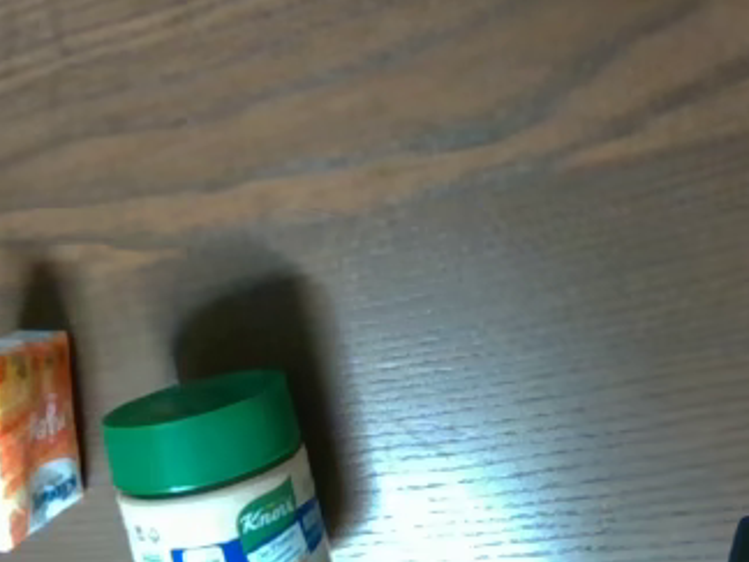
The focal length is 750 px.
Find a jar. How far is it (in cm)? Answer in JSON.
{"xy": [204, 445], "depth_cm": 23.1}
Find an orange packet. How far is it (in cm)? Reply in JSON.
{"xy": [3, 382], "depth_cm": 27.5}
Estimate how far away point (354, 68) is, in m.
0.255
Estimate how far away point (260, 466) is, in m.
0.236
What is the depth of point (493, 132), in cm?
24.7
